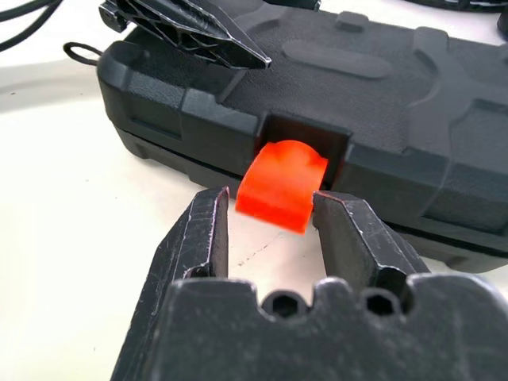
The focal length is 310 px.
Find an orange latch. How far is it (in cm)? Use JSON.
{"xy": [281, 182], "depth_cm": 11.7}
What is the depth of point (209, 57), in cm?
14.4
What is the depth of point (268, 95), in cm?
13.6
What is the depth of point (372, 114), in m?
0.131
